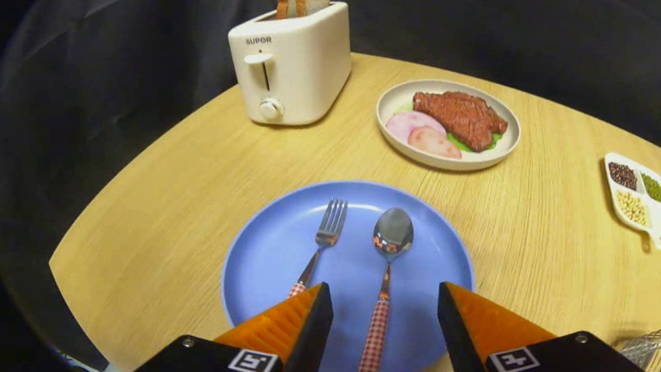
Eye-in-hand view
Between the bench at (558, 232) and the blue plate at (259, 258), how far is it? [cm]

31.6 cm

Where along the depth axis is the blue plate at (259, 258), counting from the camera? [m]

0.252 m

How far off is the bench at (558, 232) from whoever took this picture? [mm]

229 mm

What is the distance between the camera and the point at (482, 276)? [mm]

219 mm

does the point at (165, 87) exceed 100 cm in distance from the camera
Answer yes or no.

no

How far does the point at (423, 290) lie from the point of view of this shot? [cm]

21.3 cm

